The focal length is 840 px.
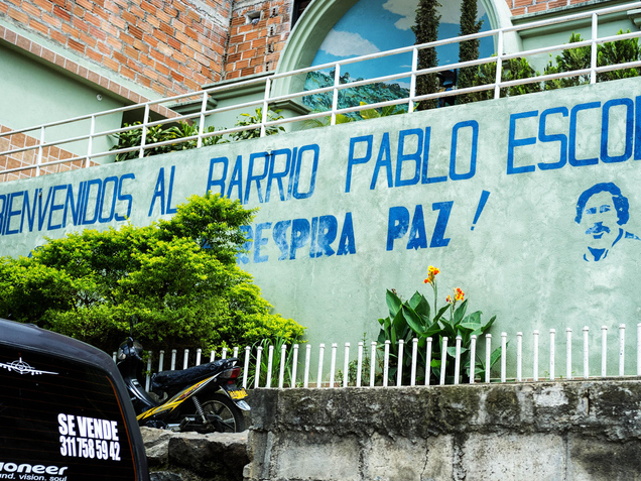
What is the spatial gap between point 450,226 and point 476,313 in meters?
1.05

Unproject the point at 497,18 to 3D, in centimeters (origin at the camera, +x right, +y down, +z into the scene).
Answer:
(307, -385, 1455)

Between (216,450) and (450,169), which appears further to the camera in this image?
(450,169)

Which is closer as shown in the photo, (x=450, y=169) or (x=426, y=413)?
(x=426, y=413)

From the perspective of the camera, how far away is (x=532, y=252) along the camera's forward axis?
8.11 m

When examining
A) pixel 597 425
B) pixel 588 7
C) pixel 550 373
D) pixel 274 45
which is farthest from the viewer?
pixel 274 45

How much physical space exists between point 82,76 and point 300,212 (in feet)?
24.4

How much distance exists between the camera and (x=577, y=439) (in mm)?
5206

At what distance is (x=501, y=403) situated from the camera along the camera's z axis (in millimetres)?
5488

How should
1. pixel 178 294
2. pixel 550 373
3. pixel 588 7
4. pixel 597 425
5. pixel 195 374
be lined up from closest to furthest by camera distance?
pixel 597 425 < pixel 550 373 < pixel 195 374 < pixel 178 294 < pixel 588 7

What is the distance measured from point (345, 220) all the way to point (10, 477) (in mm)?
6599

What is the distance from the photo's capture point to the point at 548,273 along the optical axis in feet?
26.1

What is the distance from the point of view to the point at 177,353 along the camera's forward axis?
9182mm

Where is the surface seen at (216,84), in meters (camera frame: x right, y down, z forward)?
(-2.33, -3.48, 18.79)

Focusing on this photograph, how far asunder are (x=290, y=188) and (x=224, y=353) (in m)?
2.79

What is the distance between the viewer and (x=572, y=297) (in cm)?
779

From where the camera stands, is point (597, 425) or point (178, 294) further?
point (178, 294)

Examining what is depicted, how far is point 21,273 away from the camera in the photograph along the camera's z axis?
30.9 ft

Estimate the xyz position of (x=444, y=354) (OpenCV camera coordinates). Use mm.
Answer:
(996, 912, 6696)

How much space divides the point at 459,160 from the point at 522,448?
160 inches

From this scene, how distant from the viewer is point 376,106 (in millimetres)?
9776

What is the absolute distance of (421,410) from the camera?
5730mm

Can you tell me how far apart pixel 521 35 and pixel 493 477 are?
10.1 meters
